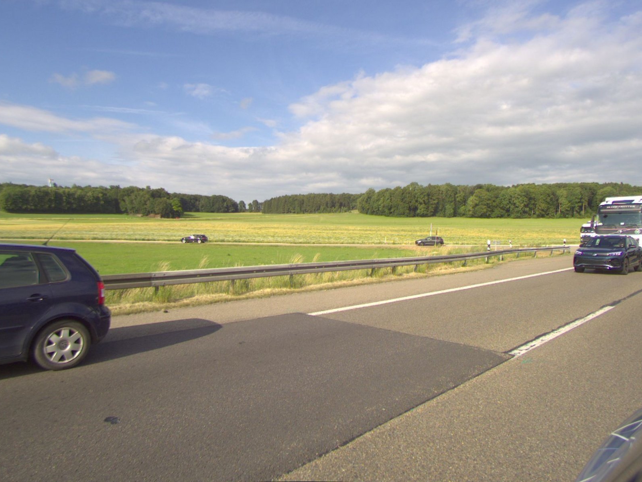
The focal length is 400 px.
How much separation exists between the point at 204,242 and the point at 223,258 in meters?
27.7

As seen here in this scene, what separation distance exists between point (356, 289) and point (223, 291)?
386 centimetres

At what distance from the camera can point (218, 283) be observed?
396 inches

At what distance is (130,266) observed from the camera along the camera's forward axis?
32982 mm

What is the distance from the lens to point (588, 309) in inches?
337

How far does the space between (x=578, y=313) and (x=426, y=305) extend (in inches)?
114

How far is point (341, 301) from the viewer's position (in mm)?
9380

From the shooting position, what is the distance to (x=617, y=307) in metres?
8.71

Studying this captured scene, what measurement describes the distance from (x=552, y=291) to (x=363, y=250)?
45.4 m

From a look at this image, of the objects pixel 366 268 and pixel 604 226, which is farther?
pixel 604 226

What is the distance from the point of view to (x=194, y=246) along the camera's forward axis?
63.1 meters

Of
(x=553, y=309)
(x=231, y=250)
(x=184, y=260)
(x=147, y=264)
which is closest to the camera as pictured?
(x=553, y=309)

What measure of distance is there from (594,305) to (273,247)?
176 feet

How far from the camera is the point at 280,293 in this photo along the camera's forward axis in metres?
10.7

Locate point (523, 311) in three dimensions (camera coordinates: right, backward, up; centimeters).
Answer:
(409, -824, -137)

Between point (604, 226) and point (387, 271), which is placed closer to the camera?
point (387, 271)

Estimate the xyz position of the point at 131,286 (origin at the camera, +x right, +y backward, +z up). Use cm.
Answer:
(-403, -831, -93)

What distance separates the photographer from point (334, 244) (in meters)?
63.4

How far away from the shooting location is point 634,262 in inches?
694

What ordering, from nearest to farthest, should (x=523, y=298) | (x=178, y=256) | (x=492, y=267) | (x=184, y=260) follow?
(x=523, y=298), (x=492, y=267), (x=184, y=260), (x=178, y=256)

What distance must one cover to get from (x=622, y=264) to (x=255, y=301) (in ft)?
52.3

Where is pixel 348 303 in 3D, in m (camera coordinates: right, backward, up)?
(0.64, -9.37, -1.40)

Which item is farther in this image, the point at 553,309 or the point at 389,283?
the point at 389,283
